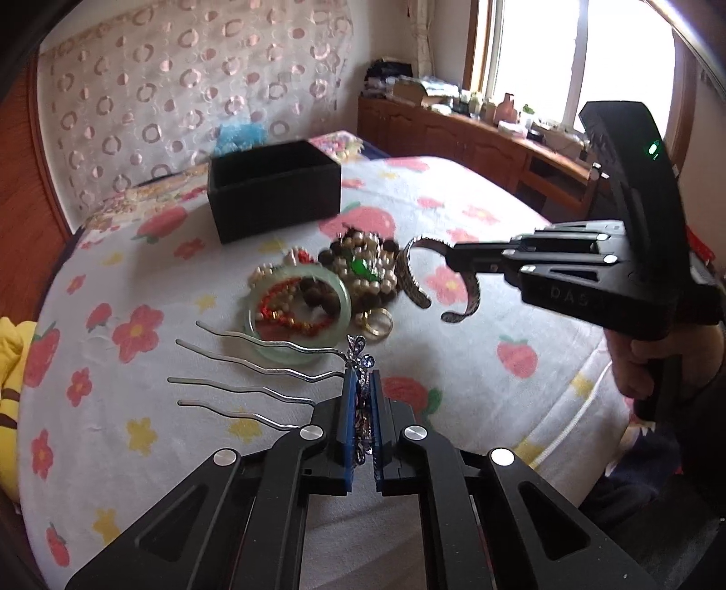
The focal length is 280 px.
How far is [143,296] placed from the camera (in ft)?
0.635

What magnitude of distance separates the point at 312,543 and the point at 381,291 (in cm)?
16.4

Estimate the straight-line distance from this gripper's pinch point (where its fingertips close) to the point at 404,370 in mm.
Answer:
45

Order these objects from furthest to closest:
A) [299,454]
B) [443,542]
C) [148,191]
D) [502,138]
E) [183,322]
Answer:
[502,138] → [148,191] → [183,322] → [299,454] → [443,542]

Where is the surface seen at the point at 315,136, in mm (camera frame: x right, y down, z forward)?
(-373, -1361, 1886)

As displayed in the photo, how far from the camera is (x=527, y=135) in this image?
1.124 metres

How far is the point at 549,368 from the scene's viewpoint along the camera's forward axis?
171 millimetres

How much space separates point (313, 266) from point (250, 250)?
3.38 inches

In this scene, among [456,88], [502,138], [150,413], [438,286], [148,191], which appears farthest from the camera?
[456,88]

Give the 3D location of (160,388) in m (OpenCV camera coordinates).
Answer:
(-0.132, 0.052, 0.142)

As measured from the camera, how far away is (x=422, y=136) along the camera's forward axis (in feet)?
4.965

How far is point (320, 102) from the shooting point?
1697mm

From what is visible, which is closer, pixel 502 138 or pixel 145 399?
pixel 145 399

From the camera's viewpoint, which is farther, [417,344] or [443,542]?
[417,344]

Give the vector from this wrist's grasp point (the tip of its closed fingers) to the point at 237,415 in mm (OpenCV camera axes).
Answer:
(-71, 26, 9)

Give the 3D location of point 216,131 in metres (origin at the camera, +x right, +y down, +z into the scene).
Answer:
(-1.054, -1.271, 1.508)

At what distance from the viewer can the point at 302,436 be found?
0.075 m

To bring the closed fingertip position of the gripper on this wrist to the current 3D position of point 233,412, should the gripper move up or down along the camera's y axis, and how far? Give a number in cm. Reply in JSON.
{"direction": "down", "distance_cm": 2.5}

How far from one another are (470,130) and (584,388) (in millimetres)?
1513

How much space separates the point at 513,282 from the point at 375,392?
0.097m

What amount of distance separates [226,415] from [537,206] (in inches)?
59.13

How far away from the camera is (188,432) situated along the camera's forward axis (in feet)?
0.417

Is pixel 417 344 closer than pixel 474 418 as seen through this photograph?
No

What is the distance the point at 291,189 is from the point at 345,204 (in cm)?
8.0

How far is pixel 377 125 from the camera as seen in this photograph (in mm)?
1820

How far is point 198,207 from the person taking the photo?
0.977 feet

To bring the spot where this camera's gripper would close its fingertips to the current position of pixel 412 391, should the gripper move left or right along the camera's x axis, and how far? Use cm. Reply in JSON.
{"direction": "right", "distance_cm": 2.9}
